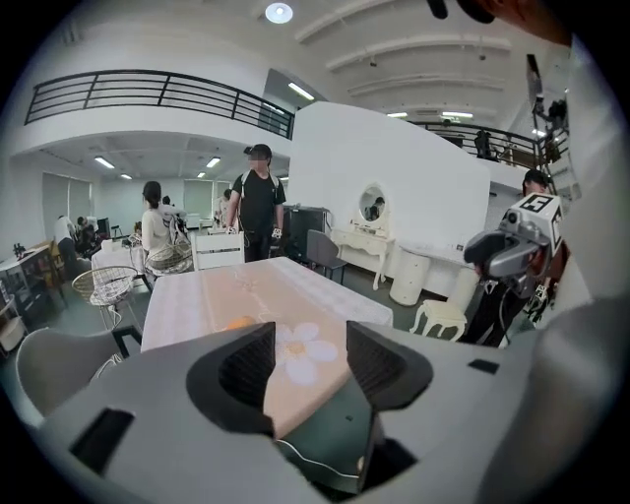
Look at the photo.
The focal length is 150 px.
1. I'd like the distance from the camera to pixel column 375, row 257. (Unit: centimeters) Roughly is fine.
It's about 251 cm away.
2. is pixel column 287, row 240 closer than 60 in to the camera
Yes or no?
no
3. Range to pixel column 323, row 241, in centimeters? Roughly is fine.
Estimated at 162 cm.
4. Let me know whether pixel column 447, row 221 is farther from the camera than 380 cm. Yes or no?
no
